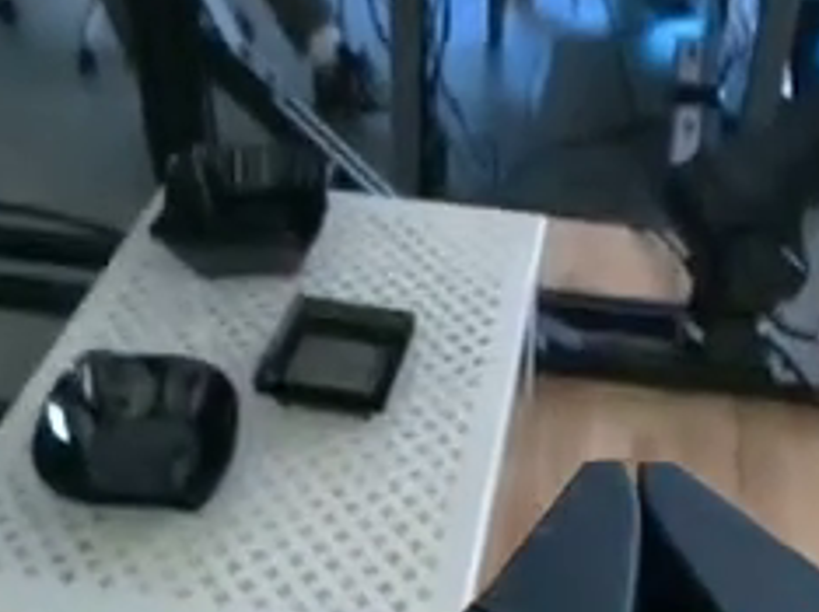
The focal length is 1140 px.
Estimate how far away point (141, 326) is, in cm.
58.2
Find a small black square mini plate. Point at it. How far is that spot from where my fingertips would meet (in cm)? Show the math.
Where the fingertips would meet: pixel (661, 520), depth ≈ 10.9 cm
Small black square mini plate: pixel (334, 354), depth ≈ 55.3 cm
Forward = object depth − fingertip depth = 55.3 − 10.9 = 44.4 cm
Right of the fingertips ≈ -11.6 cm
Down from the fingertips ≈ -0.5 cm
Distance = √(forward² + right² + down²) = √(44.4² + (-11.6)² + (-0.5)²) = 45.9 cm
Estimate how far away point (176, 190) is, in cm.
62.0
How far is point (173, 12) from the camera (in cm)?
65.4
